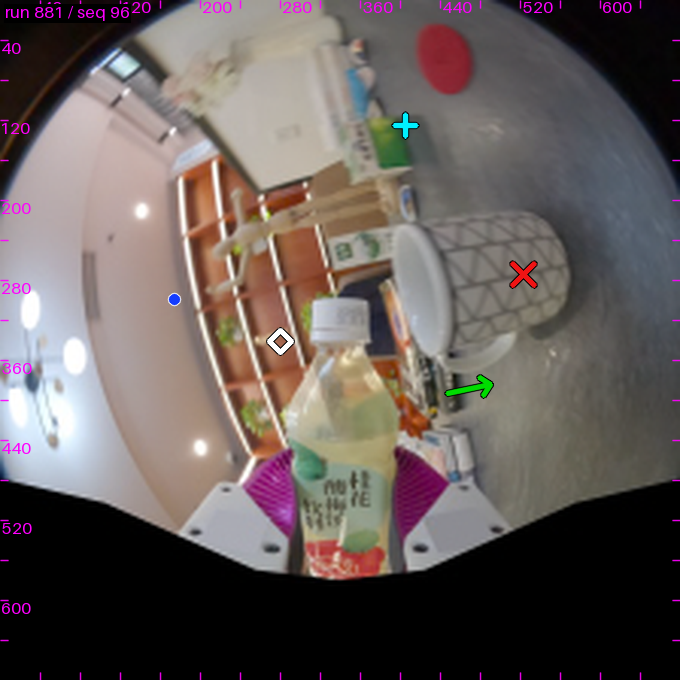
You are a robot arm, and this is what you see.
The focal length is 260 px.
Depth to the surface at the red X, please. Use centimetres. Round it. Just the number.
11
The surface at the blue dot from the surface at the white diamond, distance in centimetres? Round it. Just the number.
117
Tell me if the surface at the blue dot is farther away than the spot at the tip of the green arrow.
Yes.
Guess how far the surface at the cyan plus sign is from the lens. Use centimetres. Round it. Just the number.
25
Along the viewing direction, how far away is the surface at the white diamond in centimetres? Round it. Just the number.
254
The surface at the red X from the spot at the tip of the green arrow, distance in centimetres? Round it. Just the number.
19
